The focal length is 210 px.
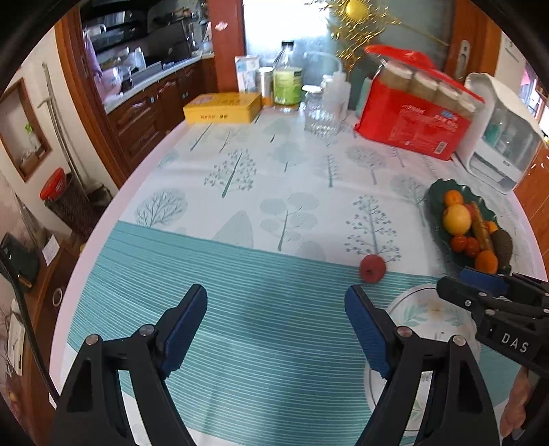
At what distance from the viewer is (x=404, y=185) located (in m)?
0.330

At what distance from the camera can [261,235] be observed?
0.270m

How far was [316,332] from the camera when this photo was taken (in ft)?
0.663

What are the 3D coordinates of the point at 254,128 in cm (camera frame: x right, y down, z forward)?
(-4.2, -23.4, 43.3)

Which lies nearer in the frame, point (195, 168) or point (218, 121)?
point (195, 168)

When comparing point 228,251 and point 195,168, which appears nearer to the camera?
point 228,251

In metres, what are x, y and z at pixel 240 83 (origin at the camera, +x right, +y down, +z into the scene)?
(-0.092, -0.416, 0.477)

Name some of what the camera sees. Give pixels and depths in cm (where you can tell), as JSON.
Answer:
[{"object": "glass jar", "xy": [319, 113]}, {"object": "bottle", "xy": [287, 84], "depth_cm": 42.0}, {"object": "yellow tin", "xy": [222, 108], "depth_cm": 42.3}, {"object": "small red fruit", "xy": [371, 268], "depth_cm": 21.4}, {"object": "white appliance", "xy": [504, 137]}]

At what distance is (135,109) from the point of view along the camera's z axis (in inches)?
37.14

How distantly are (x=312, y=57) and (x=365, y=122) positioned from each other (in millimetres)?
274

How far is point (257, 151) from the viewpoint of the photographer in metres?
0.377

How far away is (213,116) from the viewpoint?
1.454 feet

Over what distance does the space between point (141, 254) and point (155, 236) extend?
3.4cm

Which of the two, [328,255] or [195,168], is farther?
[195,168]

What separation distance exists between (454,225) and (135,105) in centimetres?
154.9

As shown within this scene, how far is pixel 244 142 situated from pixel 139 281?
1.049 feet

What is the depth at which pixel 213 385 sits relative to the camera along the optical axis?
0.552 feet

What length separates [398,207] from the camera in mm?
298
